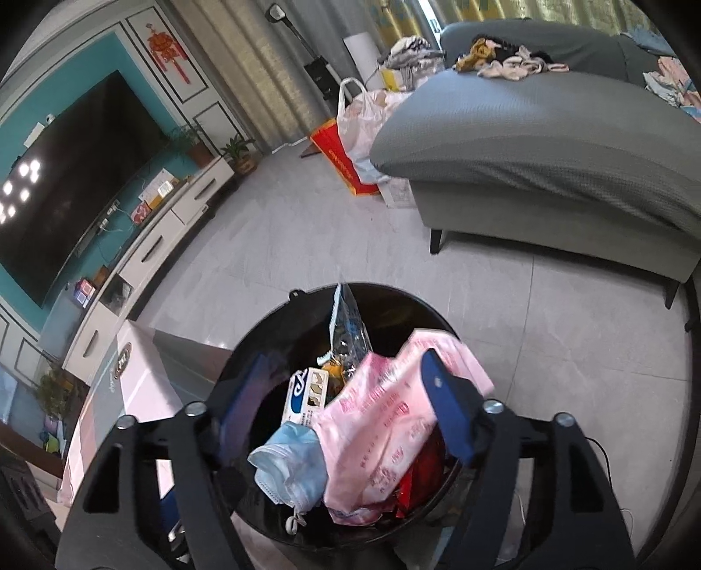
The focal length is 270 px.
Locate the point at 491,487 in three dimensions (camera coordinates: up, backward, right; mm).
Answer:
(-46, -42, 33)

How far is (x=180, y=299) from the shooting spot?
1314 millimetres

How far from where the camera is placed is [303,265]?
988 millimetres

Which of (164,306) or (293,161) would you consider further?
(293,161)

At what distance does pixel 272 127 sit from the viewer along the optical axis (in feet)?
7.01

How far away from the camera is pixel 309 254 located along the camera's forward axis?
1012mm

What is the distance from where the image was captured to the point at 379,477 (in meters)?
0.14

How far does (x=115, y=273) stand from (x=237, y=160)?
1.40 meters

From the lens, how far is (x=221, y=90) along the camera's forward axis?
5.982 feet

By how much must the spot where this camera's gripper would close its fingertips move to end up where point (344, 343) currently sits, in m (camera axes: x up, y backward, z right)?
(-0.015, -0.102, -0.004)

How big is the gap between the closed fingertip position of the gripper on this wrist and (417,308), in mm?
87

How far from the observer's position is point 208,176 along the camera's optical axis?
177.7 centimetres

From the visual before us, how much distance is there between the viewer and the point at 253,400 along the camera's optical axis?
0.307ft

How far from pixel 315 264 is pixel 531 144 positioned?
780mm

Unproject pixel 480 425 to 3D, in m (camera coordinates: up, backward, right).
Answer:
(-0.044, -0.068, 0.041)

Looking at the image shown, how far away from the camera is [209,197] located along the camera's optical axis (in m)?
1.81

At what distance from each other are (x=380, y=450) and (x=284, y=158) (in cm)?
224.1

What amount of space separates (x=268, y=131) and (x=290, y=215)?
1.48 m

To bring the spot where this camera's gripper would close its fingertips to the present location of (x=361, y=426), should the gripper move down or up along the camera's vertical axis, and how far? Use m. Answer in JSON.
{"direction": "down", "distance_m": 0.049}

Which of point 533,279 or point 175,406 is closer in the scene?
point 175,406

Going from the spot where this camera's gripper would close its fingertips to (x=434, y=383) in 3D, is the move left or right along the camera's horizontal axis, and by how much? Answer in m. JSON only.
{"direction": "right", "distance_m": 0.034}

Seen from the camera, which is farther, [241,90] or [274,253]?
[241,90]

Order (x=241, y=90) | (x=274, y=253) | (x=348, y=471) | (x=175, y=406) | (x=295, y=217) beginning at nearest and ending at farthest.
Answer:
(x=348, y=471) < (x=175, y=406) < (x=274, y=253) < (x=295, y=217) < (x=241, y=90)

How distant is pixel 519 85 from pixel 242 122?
2447 millimetres

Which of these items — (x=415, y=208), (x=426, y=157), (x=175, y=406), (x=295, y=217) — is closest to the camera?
(x=175, y=406)

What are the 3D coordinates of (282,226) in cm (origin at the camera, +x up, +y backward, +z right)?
(27.5, -124.6, -31.0)

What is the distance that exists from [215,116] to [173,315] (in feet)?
6.00
